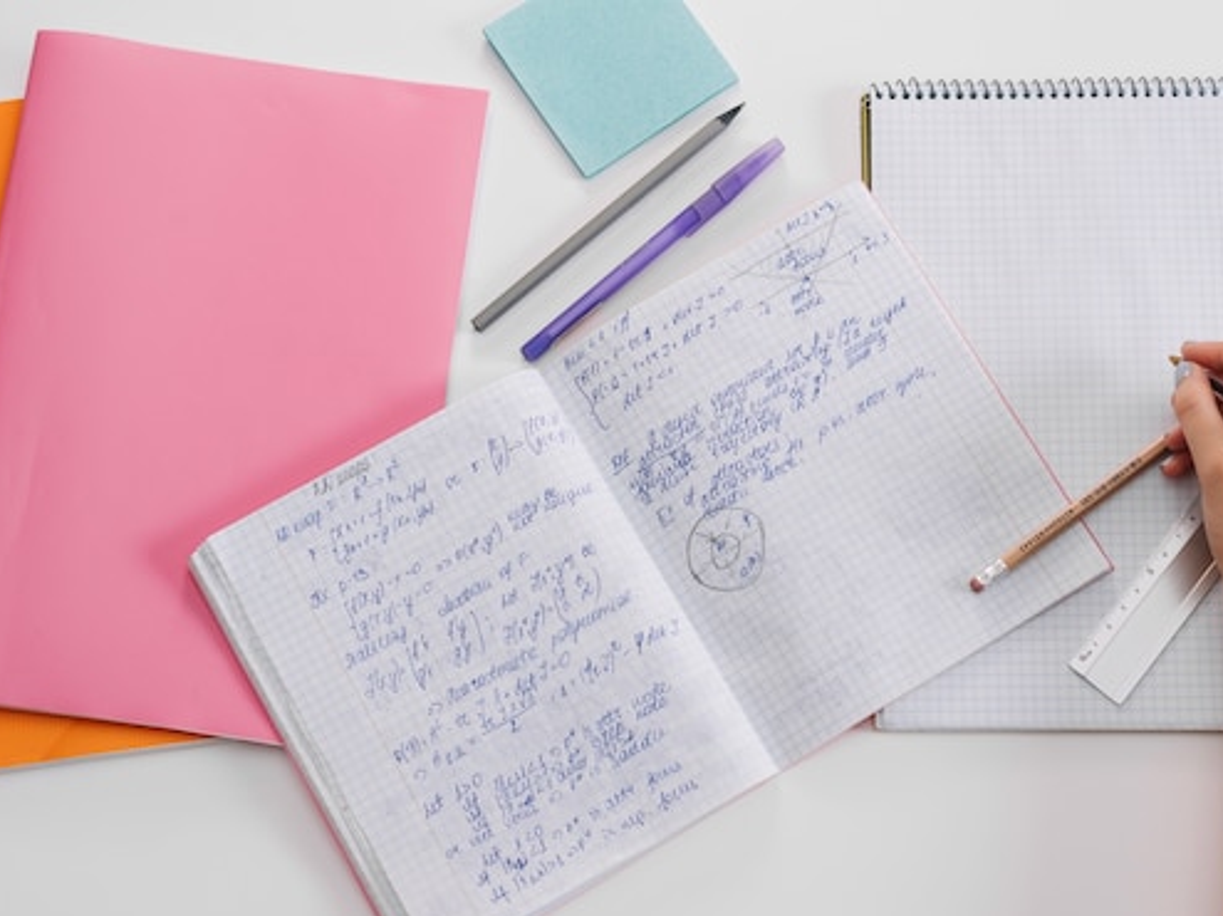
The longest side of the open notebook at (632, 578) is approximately 34.4 centimeters.
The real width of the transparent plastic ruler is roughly 2.9 centimeters.
